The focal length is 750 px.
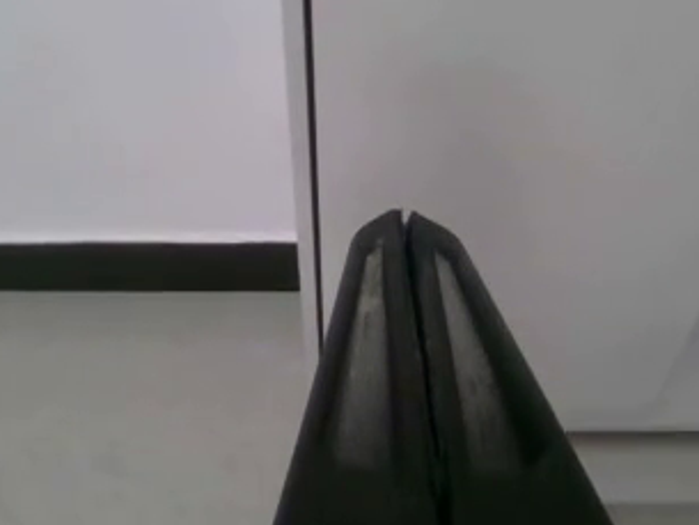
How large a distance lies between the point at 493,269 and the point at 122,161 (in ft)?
1.21

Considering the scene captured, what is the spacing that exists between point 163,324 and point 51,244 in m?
0.12

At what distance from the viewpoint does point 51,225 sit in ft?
2.21

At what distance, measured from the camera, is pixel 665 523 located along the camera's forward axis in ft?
1.95

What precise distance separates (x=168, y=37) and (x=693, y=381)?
1.493 feet

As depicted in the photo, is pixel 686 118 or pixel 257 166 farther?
pixel 257 166

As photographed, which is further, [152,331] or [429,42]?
[152,331]

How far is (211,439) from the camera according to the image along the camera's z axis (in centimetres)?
62.7

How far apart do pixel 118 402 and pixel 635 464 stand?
0.44 meters

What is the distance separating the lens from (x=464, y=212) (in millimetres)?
359

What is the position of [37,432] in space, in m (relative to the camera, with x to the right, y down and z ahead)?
(-0.268, 0.145, 0.630)

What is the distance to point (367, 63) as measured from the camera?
0.990 feet

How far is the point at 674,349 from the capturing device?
1.454 feet

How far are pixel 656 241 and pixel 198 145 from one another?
14.93 inches

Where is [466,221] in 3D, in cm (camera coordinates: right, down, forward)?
(5.6, -2.0, 36.4)

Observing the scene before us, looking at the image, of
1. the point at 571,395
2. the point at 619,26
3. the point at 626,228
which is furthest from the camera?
the point at 571,395

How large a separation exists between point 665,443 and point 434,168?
0.41 meters

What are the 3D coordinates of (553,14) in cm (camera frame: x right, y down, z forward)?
(7.8, -9.6, 28.9)

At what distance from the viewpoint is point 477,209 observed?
35.8cm

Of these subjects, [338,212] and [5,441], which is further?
[5,441]

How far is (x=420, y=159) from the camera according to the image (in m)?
0.34

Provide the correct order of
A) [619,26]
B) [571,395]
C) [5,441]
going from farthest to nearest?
[5,441]
[571,395]
[619,26]

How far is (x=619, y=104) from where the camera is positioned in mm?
318
